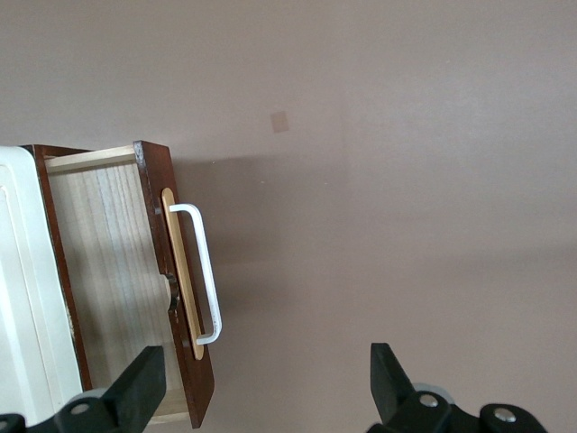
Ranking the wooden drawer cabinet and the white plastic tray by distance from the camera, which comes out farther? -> wooden drawer cabinet
